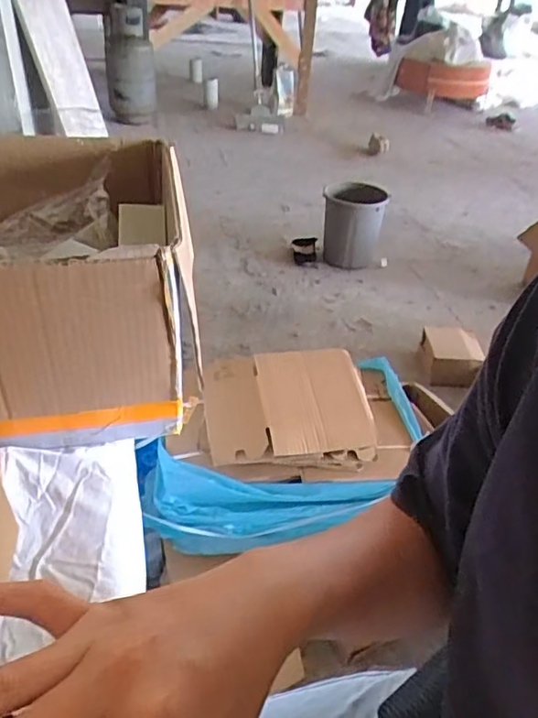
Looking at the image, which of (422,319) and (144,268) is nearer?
(144,268)

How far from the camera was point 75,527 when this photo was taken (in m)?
0.52

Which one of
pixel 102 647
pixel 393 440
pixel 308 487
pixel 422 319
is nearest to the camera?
pixel 102 647

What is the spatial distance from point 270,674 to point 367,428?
665mm

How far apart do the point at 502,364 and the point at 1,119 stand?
941 mm

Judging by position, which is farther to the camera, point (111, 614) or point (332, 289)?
point (332, 289)

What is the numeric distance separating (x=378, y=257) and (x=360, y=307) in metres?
0.46

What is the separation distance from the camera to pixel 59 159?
75.4 cm

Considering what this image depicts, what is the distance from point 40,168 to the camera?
0.75m

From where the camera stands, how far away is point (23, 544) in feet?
1.64

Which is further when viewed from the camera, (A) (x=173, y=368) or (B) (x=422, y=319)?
(B) (x=422, y=319)

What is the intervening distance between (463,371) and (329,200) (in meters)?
0.99

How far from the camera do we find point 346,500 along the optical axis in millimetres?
896

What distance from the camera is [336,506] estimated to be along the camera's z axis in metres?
0.89

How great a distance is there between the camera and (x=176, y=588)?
26.8cm

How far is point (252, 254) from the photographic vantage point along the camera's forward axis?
8.017ft

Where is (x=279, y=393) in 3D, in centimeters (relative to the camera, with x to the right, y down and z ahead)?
(1.7, 5.6, 94.5)

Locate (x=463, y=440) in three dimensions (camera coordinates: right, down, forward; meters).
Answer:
(0.108, 0.045, 0.319)

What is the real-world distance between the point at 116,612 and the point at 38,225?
523 millimetres

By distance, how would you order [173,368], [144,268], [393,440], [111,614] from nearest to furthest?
[111,614] < [144,268] < [173,368] < [393,440]

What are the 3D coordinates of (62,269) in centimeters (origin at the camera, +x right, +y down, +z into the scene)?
(-16.7, -7.2, 46.7)

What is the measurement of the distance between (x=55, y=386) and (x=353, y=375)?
21.75 inches

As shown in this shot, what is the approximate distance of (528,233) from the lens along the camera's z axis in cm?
221.7
